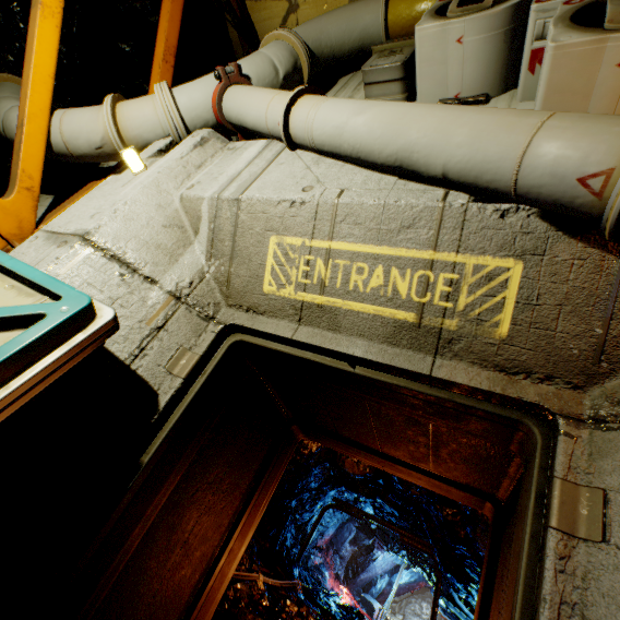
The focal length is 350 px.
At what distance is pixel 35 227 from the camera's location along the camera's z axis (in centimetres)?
341

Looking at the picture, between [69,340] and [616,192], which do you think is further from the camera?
[69,340]

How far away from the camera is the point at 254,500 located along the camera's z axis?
125 inches

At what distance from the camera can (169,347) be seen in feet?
7.60

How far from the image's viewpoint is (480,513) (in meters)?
8.22

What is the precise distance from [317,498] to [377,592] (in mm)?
12812

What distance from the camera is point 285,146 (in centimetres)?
286

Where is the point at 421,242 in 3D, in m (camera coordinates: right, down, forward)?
(0.60, -0.36, 1.90)

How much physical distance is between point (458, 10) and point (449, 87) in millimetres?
513

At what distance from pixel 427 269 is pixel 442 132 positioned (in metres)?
0.65

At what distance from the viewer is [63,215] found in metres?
2.79

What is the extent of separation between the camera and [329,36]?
13.2 ft

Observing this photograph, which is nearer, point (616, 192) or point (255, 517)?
point (616, 192)

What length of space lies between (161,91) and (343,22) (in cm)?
225

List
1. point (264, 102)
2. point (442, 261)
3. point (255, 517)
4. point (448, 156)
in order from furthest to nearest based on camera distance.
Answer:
point (255, 517)
point (264, 102)
point (442, 261)
point (448, 156)

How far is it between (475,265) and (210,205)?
1.88 metres

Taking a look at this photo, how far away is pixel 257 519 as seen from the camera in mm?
3269

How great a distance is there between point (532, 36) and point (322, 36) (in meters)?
2.29

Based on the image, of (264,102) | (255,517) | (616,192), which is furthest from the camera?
(255,517)

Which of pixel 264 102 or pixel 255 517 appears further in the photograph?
pixel 255 517

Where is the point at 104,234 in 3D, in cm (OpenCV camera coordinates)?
(-148, -54, 249)

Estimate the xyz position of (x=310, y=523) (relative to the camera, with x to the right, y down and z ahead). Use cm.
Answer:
(2, 1004, 1615)

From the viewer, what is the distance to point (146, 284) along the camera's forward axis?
244 centimetres
